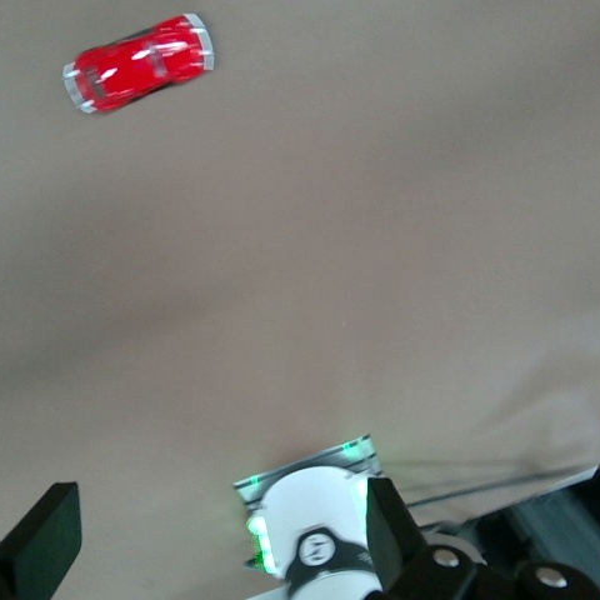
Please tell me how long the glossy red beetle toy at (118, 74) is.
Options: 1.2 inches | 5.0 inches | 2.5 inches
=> 5.0 inches
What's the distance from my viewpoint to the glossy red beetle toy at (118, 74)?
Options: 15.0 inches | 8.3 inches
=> 15.0 inches
